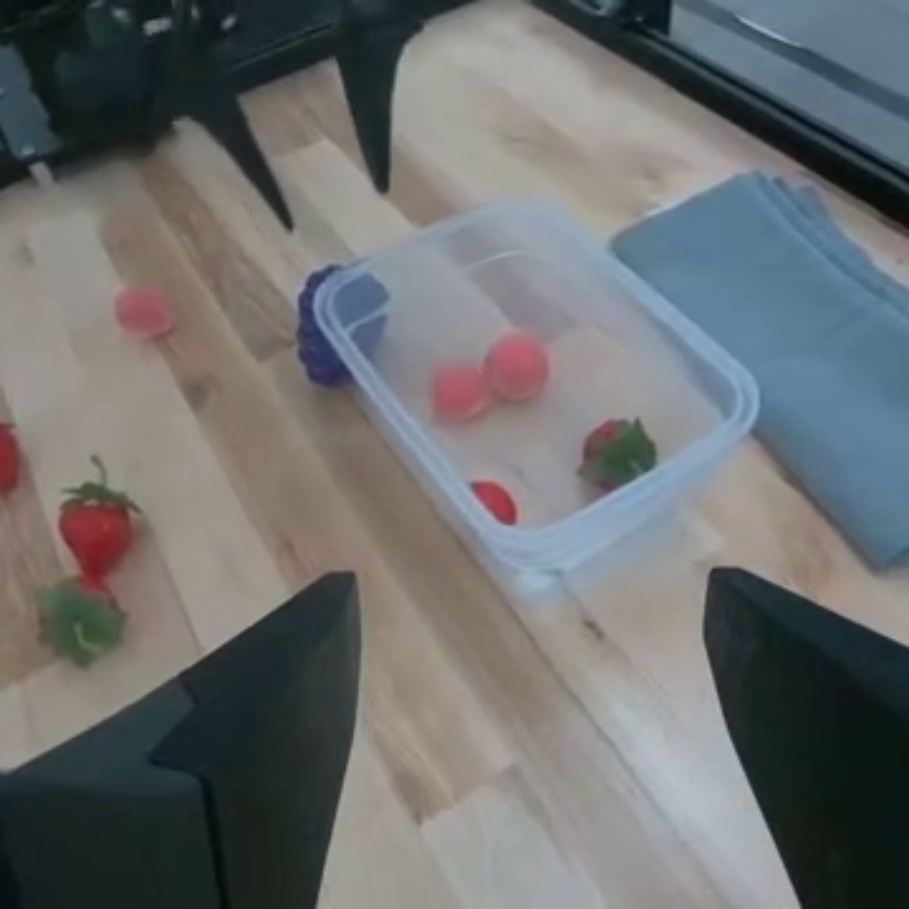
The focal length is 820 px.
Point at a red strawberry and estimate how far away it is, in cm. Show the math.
Pixel: (619, 450)
Edge pixels: (579, 472), (647, 434)
Apparent size = √((647 - 579)² + (472 - 434)²) = 78 px
Real size ≈ 3.5 cm
Distance from the camera = focal length × real size / apparent size = 820 × 3.5 / 78 = 36.8 cm
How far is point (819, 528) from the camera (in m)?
0.362
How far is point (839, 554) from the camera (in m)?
0.353
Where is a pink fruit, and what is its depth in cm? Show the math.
Pixel: (518, 362)
Edge pixels: (517, 332), (517, 400)
Apparent size = 400 - 332 = 68 px
Real size ≈ 3.4 cm
Distance from the camera = focal length × real size / apparent size = 820 × 3.4 / 68 = 41.0 cm
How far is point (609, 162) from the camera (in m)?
0.541
